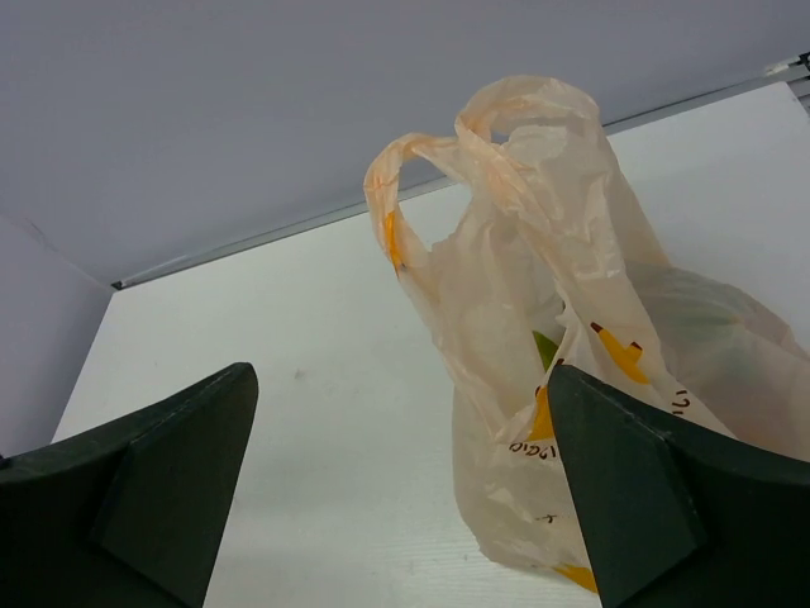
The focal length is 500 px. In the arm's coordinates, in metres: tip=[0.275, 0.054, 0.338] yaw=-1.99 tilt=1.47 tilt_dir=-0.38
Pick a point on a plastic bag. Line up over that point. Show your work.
Plastic bag: at (722, 366)
Spot straight below the gripper: (551, 515)
Gap right in the picture ~ 0.121 m
Gap up in the picture ~ 0.080 m
Picture right, in the arm's axes = (cos(yaw), sin(yaw)) = (cos(-1.99), sin(-1.99)) = (-0.407, -0.913)
Picture up, in the arm's axes = (-sin(yaw), cos(yaw)) = (0.913, -0.407)
Move = gap right * picture right + gap up * picture up = 0.121 * (-0.407, -0.913) + 0.080 * (0.913, -0.407) = (0.024, -0.143) m
New position = tip + move = (0.275, 0.054) + (0.024, -0.143) = (0.299, -0.089) m
Length of the move = sqrt(0.024**2 + (-0.143)**2) = 0.145 m
Lined up to begin with (within 0.02 m)? 0.145 >= 0.02, so no
